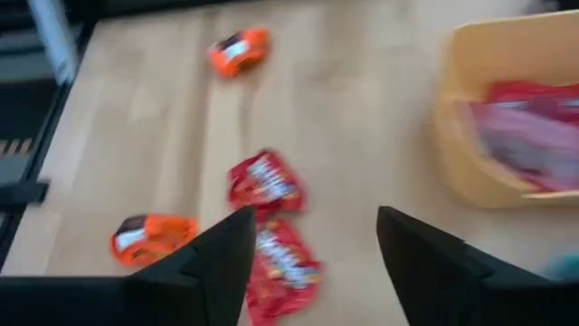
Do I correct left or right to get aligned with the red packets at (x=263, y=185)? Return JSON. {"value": "left"}
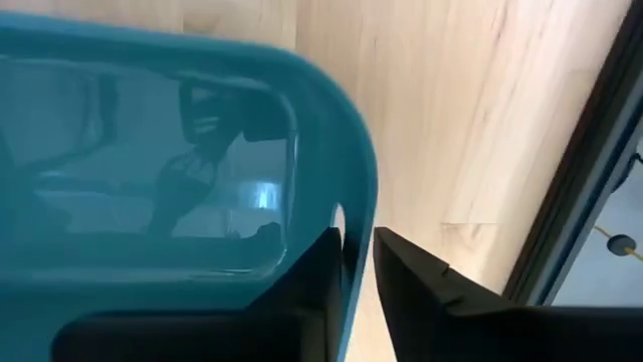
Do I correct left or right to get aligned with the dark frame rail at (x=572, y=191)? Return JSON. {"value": "right"}
